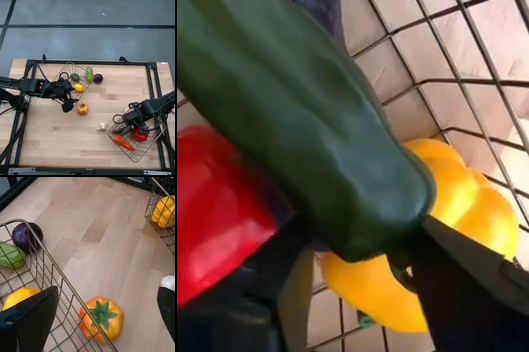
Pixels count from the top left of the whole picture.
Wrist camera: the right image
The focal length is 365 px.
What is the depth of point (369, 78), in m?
0.187
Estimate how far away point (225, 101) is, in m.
0.078
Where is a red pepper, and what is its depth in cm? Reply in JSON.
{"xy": [193, 230], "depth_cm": 13.1}
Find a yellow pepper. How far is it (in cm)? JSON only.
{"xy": [461, 213], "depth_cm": 13.4}
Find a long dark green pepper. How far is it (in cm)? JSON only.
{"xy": [282, 100], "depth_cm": 7.9}
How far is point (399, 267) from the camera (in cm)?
10.1
